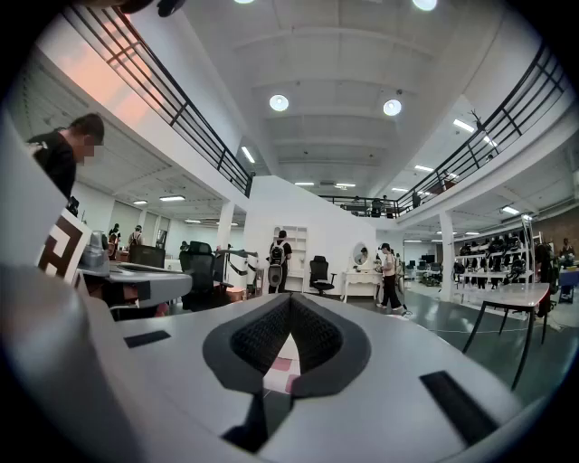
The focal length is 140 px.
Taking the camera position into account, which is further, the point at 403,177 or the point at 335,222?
the point at 403,177

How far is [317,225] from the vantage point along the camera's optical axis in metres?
3.712

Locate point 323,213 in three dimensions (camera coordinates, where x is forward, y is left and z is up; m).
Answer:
(3.766, -0.915, 0.354)

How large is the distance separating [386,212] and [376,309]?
158.04 inches

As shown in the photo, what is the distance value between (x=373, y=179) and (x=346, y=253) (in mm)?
5537

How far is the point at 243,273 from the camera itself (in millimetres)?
2719

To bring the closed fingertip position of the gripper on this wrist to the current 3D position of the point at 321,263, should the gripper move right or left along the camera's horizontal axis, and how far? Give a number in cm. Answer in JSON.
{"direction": "right", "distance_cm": 79.2}

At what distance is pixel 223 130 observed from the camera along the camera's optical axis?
3.082 meters

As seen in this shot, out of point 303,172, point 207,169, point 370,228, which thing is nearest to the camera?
point 207,169

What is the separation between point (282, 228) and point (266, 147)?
152.17 inches

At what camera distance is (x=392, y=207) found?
15.804 feet

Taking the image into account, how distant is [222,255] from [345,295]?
2.892 meters

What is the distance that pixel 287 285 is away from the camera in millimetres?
3551

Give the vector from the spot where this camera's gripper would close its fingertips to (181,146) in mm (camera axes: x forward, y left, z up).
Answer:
(1747, 1951, 1478)

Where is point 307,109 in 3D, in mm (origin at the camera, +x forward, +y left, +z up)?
(3978, -579, 4147)

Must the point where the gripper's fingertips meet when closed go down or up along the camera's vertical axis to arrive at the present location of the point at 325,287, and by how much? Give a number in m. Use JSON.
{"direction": "down", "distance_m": 1.321}

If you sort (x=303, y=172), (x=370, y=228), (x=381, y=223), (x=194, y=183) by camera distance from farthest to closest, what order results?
(x=303, y=172) > (x=381, y=223) > (x=370, y=228) > (x=194, y=183)

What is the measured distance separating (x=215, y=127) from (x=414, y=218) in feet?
20.944

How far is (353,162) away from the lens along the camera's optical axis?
6059 millimetres

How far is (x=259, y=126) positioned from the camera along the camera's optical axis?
14.424 ft

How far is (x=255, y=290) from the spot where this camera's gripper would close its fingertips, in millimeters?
3496

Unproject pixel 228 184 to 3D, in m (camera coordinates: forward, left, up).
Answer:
(3.272, 1.610, 1.097)

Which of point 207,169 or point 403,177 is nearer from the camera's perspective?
point 207,169

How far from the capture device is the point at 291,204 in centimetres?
397.1

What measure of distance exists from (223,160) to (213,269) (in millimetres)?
2782

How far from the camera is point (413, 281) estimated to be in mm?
4689

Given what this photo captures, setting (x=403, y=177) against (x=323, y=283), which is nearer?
(x=323, y=283)
